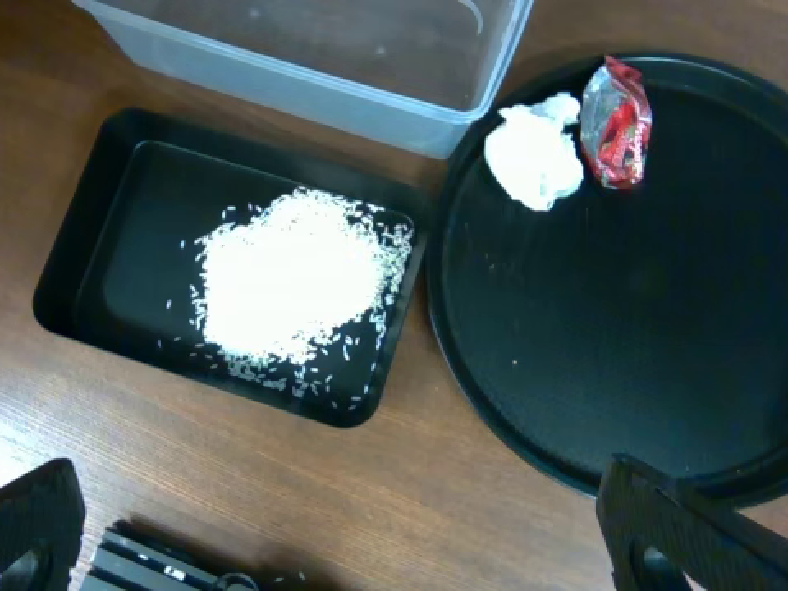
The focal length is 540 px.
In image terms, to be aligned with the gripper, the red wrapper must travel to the left.
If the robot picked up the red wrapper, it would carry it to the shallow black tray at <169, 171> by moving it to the left in the frame.
